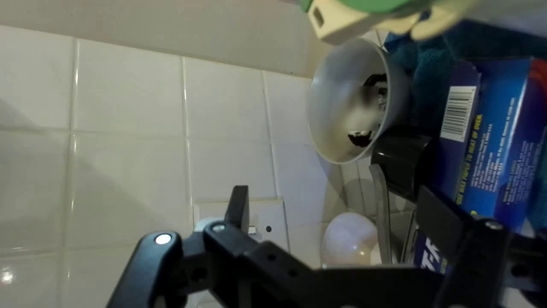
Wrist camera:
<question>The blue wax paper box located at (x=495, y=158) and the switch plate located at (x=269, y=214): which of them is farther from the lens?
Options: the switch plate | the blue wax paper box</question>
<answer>the switch plate</answer>
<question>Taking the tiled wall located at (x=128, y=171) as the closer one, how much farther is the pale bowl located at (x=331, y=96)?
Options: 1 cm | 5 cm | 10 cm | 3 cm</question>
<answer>10 cm</answer>
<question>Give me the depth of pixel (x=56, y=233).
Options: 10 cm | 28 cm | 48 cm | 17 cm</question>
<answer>28 cm</answer>
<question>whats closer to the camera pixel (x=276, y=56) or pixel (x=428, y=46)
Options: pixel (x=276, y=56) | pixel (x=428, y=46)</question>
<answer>pixel (x=428, y=46)</answer>
